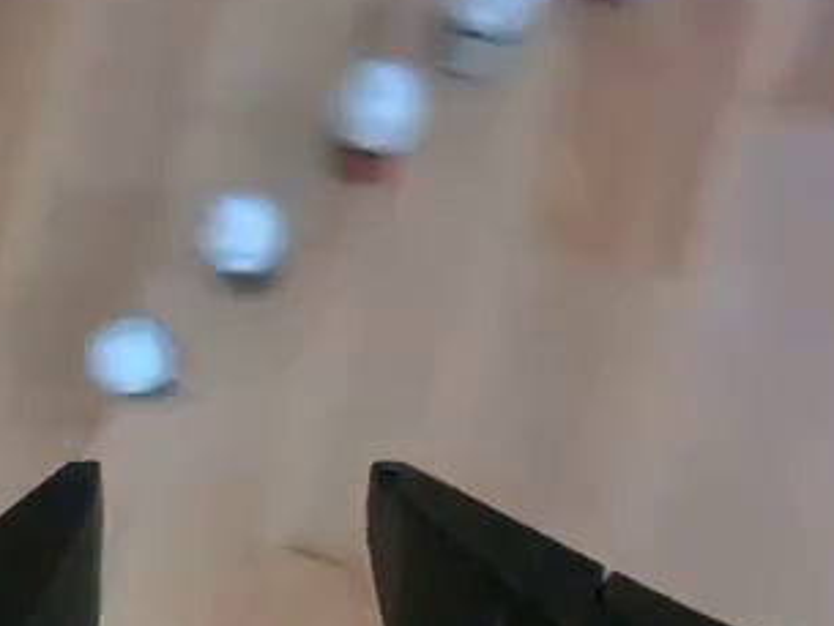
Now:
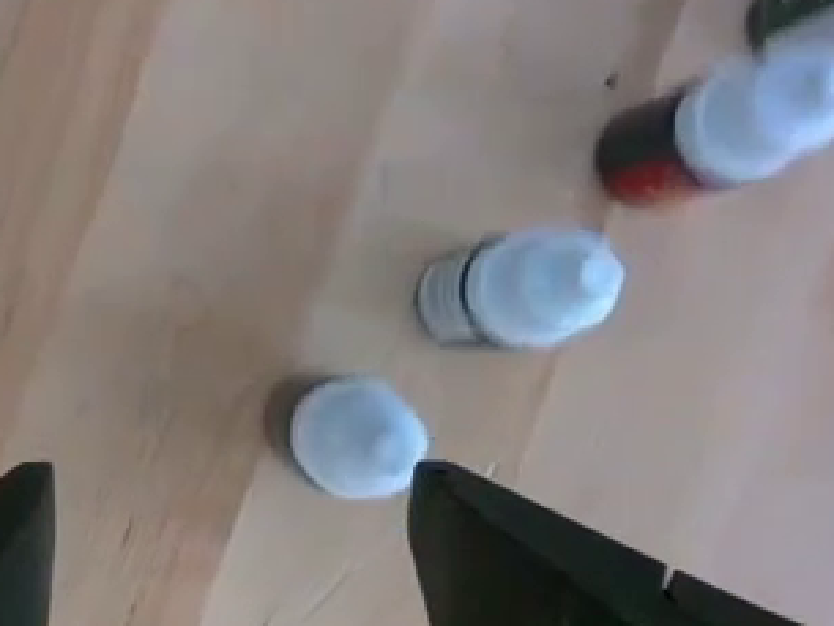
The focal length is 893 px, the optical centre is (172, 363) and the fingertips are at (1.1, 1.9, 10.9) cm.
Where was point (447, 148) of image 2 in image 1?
[227, 164]
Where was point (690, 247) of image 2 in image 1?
[410, 199]
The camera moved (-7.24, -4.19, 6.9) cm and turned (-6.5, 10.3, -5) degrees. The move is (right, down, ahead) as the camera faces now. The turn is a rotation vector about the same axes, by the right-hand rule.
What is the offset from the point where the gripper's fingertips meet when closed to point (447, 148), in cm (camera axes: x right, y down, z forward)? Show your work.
Match in image 1: (227, 164)
Lens distortion: small
Corrected for the turn = (227, 164) rotated by (6.5, -10.3, 5) degrees = (87, 52)
Parallax in x = 87 − 447 = -360 px
Pixels from centre = 87 − 172 = -85 px
Depth = (focal length × move right − pixels from centre × move ahead) / parallax = (893 × (-7.24) − (-85) × 6.9) / (-360) = (-6465.32 − (-586.5)) / (-360) = -5878.82 / (-360) = 16.3 cm
Right of the camera = (x − centre x) × depth / focal length = (447 − 172) × 16.3 / 893 = 5.0 cm
Down from the camera = (y − centre y) × depth / focal length = (148 − 363) × 16.3 / 893 = -3.9 cm
Offset = (right, down, depth) − fingertips = (5.0, -3.9, 16.3) − (1.1, 1.9, 10.9) = (3.9, -5.8, 5.4) cm
Between the fingers? no
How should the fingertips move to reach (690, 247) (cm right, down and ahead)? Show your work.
Match in image 1: (410, 199)
Lens distortion: small
Corrected for the turn = (410, 199) rotated by (6.5, -10.3, 5) degrees = (266, 113)
Parallax in x = 266 − 690 = -424 px
Pixels from centre = 266 − 172 = 94 px
Depth = (focal length × move right − pixels from centre × move ahead) / parallax = (893 × (-7.24) − 94 × 6.9) / (-424) = (-6465.32 − 648.6) / (-424) = -7113.92 / (-424) = 16.8 cm
Right of the camera ≈ 9.9 cm
Down from the camera ≈ -2.2 cm
Offset = (right, down, depth) − fingertips = (9.9, -2.2, 16.8) − (1.1, 1.9, 10.9) = (8.8, -4.1, 5.9) cm
Between the fingers? no
